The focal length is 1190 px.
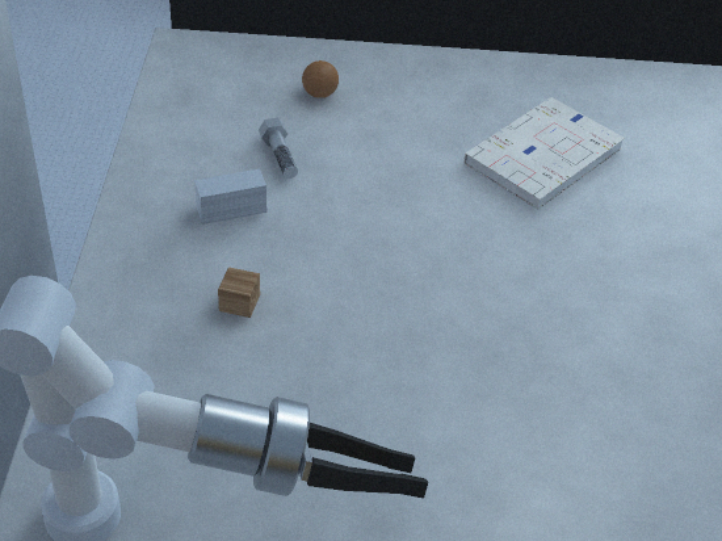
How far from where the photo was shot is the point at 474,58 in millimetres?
1730

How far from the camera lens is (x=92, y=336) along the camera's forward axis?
131.5 cm

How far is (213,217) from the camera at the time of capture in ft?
4.760

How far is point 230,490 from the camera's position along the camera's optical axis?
1180 mm

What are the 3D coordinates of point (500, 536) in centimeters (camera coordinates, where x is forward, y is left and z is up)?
(115.9, -13.5, -25.7)

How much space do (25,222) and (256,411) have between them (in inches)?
42.32

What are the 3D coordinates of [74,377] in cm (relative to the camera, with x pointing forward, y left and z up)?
(95.0, 23.0, -8.6)

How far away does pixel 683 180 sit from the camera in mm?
1554

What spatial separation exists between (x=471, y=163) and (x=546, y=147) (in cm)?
10.1

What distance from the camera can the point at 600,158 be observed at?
5.130 feet

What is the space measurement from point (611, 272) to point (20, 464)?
0.709 m

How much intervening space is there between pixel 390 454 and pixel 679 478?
0.345 m

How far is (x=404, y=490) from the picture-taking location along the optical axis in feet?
3.233

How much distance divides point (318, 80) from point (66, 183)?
1349 mm

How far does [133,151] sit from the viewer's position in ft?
5.072

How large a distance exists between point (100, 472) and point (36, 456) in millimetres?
124

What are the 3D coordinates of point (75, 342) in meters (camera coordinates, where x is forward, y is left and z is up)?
(0.956, 0.231, -0.058)

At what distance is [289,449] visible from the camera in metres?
0.966
